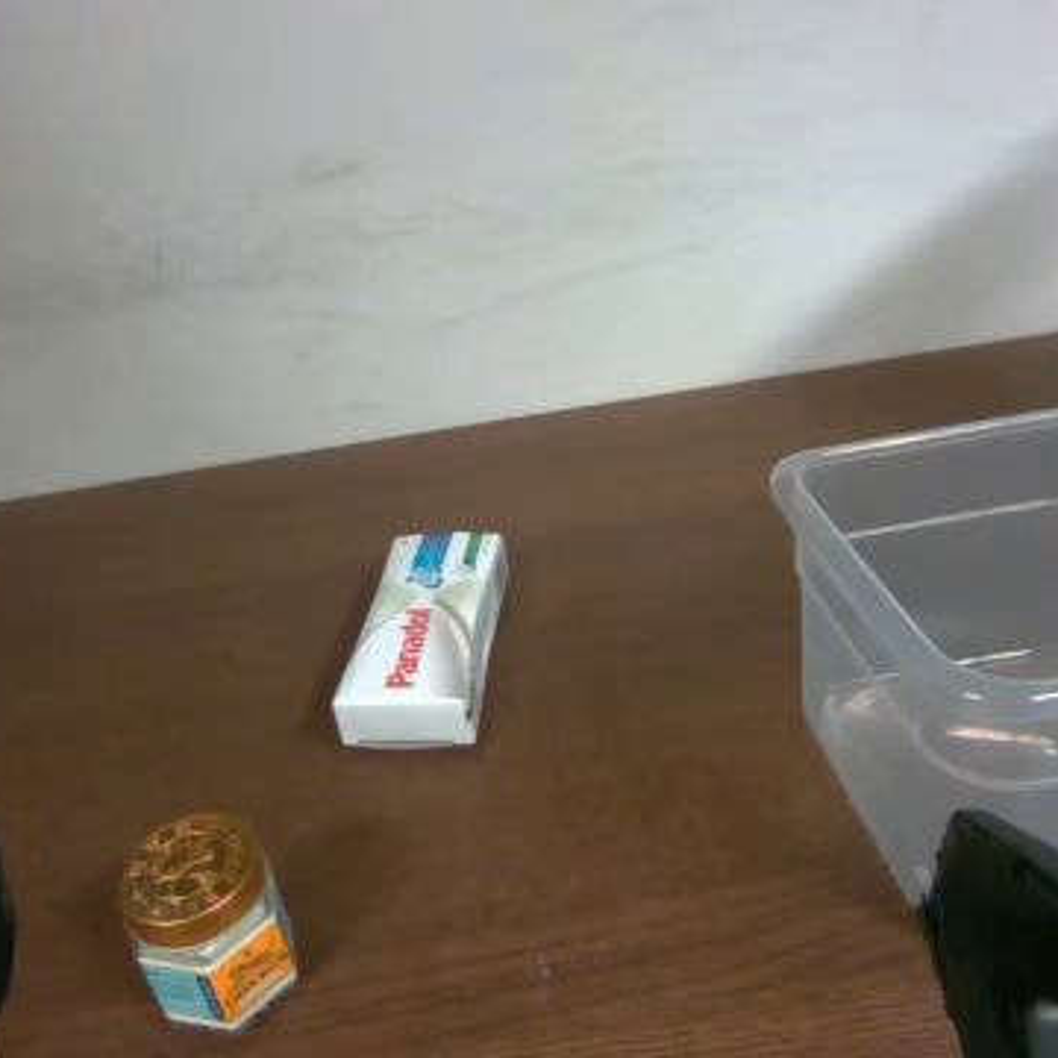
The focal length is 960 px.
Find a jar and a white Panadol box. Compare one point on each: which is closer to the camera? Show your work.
Jar: at (204, 912), depth ≈ 24.8 cm
White Panadol box: at (407, 703), depth ≈ 35.0 cm
Comparison: 24.8 < 35.0
Answer: jar
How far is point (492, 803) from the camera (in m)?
0.333
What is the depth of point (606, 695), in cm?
37.5
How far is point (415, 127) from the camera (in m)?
0.537
